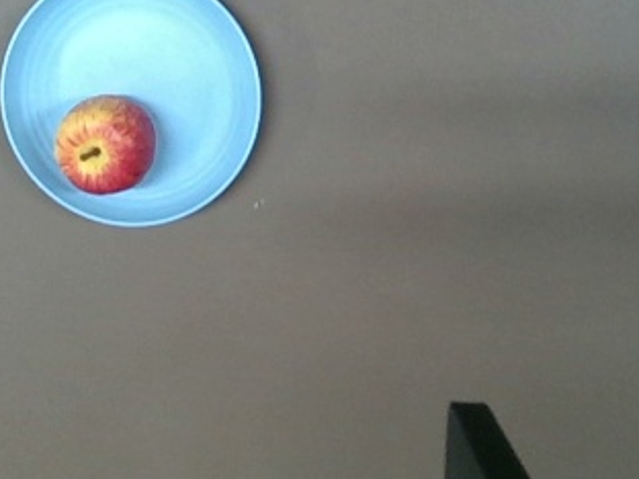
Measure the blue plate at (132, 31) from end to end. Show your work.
True size ≈ 20.0 cm
Endpoints: (37, 3), (224, 189)
Apparent size = √((224 - 37)² + (189 - 3)²) = 264 px
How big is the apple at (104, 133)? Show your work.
True size ≈ 7.1 cm
Endpoints: (104, 95), (104, 193)
Apparent size = 193 - 95 = 98 px
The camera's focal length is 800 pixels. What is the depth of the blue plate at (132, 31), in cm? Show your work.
Depth = focal length × true size / apparent size = 800 × 20.0 / 264 = 60.6 cm
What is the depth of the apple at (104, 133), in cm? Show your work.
Depth = focal length × true size / apparent size = 800 × 7.1 / 98 = 58.0 cm
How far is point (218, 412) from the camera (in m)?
0.675
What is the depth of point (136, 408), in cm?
67.6
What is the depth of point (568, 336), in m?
0.654
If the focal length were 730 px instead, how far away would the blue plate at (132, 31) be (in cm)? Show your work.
Depth = focal length × true size / apparent size = 730 × 20.0 / 264 = 55.3 cm
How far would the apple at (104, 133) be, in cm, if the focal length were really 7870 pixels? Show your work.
Depth = focal length × true size / apparent size = 7870 × 7.1 / 98 = 570.2 cm
